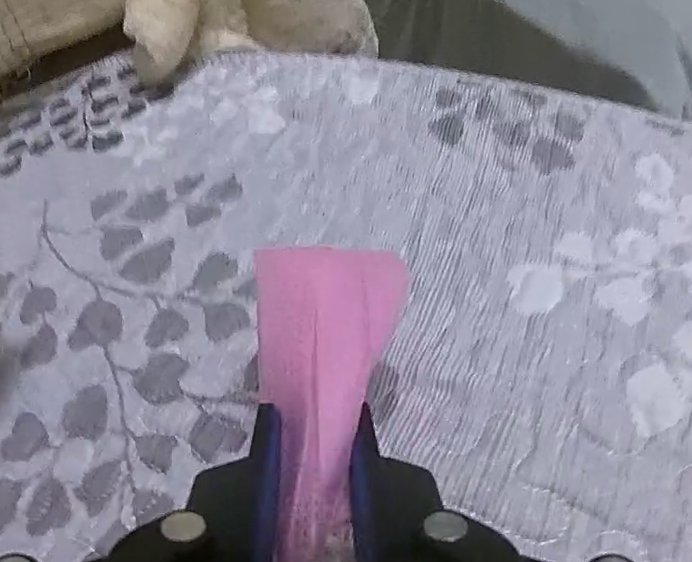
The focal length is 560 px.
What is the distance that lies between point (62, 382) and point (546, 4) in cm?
60.9

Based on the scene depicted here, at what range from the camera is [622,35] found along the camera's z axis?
466 mm

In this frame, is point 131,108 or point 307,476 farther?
point 131,108

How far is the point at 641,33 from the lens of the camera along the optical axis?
455 millimetres

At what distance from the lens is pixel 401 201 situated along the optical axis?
0.246 metres

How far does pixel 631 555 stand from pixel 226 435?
0.436ft

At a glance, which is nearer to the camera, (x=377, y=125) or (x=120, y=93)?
(x=377, y=125)

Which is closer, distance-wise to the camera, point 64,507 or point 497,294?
point 64,507

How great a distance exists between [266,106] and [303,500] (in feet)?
0.847

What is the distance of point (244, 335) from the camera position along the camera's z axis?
0.204 meters

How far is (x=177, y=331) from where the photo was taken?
0.210 meters

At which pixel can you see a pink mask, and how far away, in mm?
(324, 328), 140 mm

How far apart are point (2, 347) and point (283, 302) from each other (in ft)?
0.505

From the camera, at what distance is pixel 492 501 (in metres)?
0.149

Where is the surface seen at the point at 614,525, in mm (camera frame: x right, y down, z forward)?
(79, 70, 136)

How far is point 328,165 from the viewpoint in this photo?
0.270 metres

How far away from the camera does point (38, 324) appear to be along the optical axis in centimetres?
22.2

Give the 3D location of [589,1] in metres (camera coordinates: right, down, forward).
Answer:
(0.271, -0.306, 0.514)
